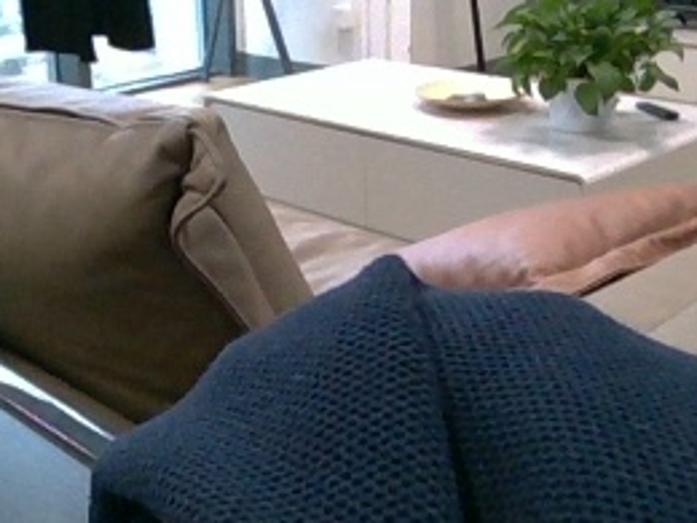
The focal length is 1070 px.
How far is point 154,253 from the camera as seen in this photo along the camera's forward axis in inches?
25.07

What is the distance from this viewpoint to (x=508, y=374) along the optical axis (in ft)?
0.25

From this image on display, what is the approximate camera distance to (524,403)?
74 millimetres

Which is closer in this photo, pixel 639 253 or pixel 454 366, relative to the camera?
pixel 454 366

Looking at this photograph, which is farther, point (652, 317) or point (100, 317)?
point (652, 317)

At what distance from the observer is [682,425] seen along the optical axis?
0.07m

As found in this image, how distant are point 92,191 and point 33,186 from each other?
0.06 m

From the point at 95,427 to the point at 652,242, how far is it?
82.2cm

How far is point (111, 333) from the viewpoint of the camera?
0.67 metres

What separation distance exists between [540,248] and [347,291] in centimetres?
100.2

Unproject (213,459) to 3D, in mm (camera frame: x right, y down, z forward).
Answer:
(-10, 14, 75)

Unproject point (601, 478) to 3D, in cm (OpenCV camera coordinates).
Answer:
(1.6, 1.4, 6.8)

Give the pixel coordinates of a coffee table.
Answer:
[475, 130]

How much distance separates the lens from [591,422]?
7.2 cm

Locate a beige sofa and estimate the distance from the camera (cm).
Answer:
[22, 199], 67.6 cm

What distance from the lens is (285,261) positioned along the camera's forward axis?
0.73 meters

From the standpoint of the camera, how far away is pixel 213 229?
638 millimetres
